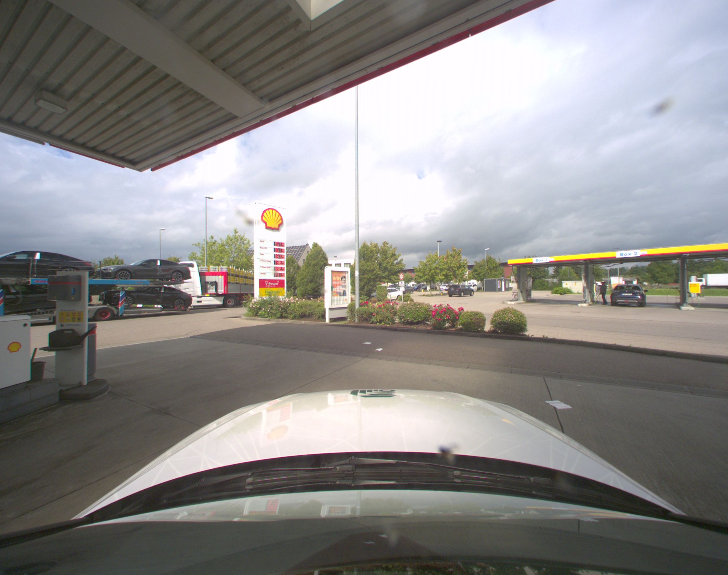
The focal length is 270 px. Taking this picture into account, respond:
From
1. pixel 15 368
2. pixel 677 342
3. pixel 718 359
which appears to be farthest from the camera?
pixel 677 342

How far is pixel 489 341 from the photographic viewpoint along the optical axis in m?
7.63

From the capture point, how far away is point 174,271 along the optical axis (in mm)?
18476

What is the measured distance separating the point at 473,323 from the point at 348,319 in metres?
6.90

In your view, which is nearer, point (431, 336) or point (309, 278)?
point (431, 336)

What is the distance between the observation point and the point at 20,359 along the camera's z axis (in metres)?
3.36

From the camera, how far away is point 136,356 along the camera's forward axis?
6.64 meters

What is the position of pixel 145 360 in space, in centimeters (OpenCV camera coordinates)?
(-514, 170, 625)

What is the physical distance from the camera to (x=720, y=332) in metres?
9.41

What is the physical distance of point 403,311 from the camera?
10396 mm

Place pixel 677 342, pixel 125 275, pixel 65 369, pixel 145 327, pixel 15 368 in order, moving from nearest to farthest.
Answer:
1. pixel 15 368
2. pixel 65 369
3. pixel 677 342
4. pixel 145 327
5. pixel 125 275

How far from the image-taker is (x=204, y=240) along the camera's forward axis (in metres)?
67.4

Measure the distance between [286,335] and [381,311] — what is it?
3.85 meters

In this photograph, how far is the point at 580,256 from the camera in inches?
767

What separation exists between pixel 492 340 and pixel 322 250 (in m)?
28.4

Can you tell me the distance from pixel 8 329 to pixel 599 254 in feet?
83.7

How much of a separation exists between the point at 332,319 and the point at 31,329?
1108cm

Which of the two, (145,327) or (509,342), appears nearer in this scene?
(509,342)

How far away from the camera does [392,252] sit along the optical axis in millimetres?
31018

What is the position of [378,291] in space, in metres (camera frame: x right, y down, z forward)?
(0.91, 0.48, 26.02)

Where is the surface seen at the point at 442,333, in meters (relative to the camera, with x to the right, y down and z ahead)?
(2.45, 1.57, 9.04)

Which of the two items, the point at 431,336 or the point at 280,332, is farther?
the point at 280,332

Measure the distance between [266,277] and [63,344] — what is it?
44.4ft
